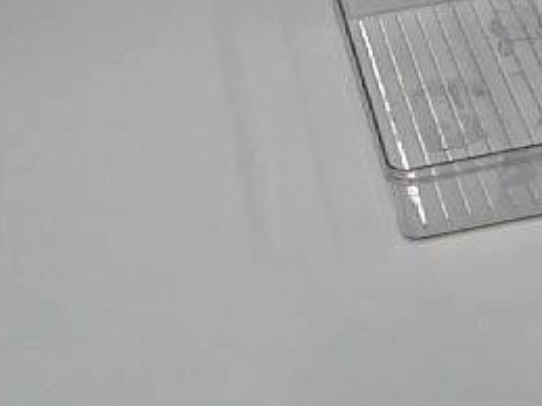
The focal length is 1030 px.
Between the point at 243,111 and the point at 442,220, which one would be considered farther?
the point at 243,111

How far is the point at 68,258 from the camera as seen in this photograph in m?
0.493

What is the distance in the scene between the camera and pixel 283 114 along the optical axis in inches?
21.43

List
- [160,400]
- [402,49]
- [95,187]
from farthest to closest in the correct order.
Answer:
[402,49]
[95,187]
[160,400]

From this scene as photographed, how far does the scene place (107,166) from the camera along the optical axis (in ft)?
1.750

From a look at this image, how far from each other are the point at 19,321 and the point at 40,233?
0.052 metres

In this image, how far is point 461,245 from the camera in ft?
1.531

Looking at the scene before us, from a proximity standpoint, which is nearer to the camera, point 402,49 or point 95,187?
point 95,187

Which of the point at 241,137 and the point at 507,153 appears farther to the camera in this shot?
the point at 241,137

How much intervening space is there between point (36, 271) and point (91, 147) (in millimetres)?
82

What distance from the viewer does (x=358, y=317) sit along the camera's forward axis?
44.7 cm

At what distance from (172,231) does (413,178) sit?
0.121m

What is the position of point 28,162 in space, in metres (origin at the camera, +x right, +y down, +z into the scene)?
(-0.120, -0.020, 0.543)

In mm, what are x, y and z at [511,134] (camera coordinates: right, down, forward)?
(120, -35, 510)

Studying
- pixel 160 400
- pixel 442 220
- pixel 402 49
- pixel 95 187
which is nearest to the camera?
pixel 160 400

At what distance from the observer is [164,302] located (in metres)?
0.467

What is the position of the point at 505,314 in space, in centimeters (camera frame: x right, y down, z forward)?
(10.1, 4.8, 43.6)

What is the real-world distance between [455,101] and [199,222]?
0.486 feet

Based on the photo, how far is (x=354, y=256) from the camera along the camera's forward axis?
471 millimetres

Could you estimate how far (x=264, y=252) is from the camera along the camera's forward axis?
480 mm

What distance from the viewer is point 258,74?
22.43 inches

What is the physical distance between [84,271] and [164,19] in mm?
188

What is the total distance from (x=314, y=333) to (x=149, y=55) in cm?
22.0
